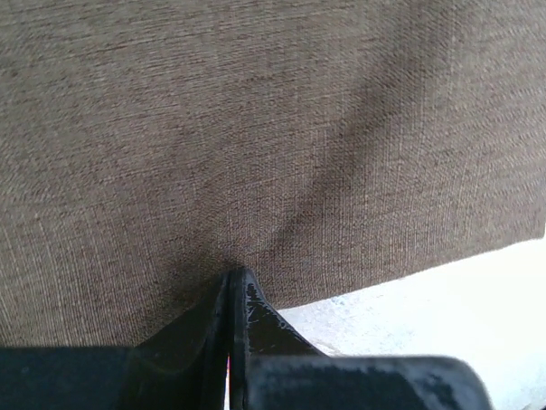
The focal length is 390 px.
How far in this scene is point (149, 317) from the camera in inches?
5.37

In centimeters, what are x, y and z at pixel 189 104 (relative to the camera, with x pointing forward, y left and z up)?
(11.6, 2.5, 3.0)

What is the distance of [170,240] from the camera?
12.9 centimetres

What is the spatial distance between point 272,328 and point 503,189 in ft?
0.456

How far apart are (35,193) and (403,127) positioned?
0.124 meters

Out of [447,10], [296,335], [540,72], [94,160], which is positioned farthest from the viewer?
[540,72]

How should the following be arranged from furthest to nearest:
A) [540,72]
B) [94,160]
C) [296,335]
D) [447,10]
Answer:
1. [540,72]
2. [447,10]
3. [94,160]
4. [296,335]

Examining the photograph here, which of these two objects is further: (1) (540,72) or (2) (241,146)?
(1) (540,72)

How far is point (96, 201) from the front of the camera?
116mm

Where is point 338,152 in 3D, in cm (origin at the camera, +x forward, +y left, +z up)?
(14.0, -2.3, 1.9)

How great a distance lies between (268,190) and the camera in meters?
0.136

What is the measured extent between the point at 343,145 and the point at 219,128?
0.045 meters

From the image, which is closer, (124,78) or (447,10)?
(124,78)

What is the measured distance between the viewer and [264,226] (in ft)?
0.464

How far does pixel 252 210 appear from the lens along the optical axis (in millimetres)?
137

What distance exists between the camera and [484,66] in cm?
14.8

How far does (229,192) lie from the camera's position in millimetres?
131

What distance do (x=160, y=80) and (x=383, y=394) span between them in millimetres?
102

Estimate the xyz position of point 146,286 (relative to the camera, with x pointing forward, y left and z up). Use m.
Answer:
(0.132, 0.044, -0.028)

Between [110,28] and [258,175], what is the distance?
0.201 feet

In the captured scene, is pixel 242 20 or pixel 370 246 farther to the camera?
pixel 370 246

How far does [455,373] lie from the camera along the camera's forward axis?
3.5cm
